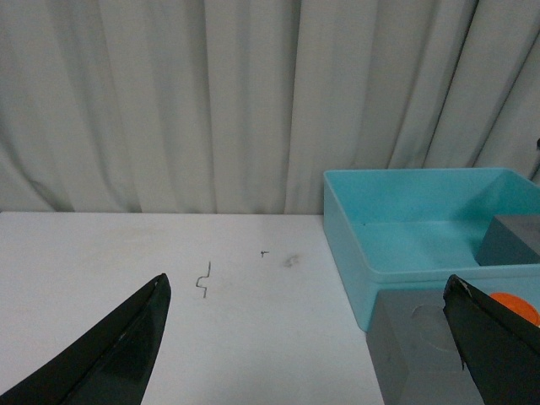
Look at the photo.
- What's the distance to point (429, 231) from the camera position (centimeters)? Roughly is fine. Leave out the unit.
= 57
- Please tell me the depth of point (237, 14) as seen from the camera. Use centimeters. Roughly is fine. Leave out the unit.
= 41
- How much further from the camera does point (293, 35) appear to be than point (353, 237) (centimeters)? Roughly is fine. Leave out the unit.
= 6
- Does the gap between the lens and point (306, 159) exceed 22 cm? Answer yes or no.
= Yes
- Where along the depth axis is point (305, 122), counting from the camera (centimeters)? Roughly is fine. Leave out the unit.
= 49
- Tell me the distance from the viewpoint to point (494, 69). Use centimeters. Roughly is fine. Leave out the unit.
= 46
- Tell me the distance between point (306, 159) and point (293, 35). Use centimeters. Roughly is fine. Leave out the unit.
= 18
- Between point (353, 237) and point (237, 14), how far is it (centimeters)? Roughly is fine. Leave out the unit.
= 31
